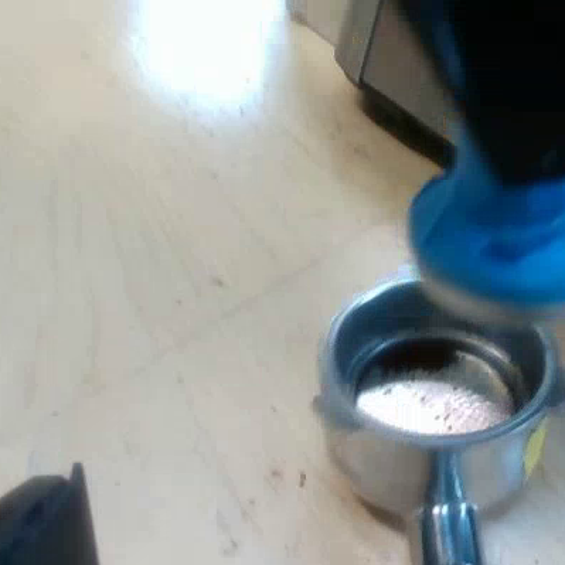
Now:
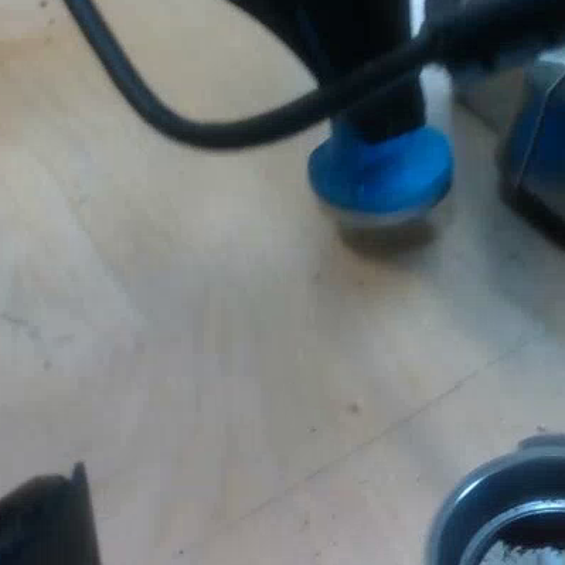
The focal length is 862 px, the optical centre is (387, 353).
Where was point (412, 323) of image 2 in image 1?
[268, 208]
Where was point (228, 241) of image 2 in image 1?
[76, 140]
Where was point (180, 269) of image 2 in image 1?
[27, 166]
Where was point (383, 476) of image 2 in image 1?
[251, 336]
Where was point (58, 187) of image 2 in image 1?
out of view
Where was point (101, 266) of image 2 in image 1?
out of view
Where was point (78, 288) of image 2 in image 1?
out of view
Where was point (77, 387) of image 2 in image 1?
out of view
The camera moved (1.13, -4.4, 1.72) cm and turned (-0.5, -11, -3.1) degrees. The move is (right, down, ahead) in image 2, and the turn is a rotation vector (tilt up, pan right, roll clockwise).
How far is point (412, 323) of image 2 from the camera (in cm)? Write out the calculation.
Same point in image 1: (268, 208)
Lens distortion: small
Without the rotation = (268, 208) rotated by (0.5, 11, 3.1) degrees = (442, 200)
Disparity in y = 200 - 323 = -123 px
Pixels from centre = 200 - 353 = -153 px
Depth = (focal length * move down - pixels from centre * move ahead) / disparity = (862 * (-4.4) - (-153) * 1.72) / (-123) = (-3792.8 - (-263.16)) / (-123) = -3529.64 / (-123) = 28.7 cm
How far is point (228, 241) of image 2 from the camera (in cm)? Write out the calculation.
Same point in image 1: (76, 140)
Lens distortion: small
Without the rotation = (76, 140) rotated by (0.5, 11, 3.1) degrees = (264, 131)
Disparity in y = 131 - 241 = -110 px
Pixels from centre = 131 - 353 = -222 px
Depth = (focal length * move down - pixels from centre * move ahead) / disparity = (862 * (-4.4) - (-222) * 1.72) / (-110) = (-3792.8 - (-381.84)) / (-110) = -3410.96 / (-110) = 31.0 cm
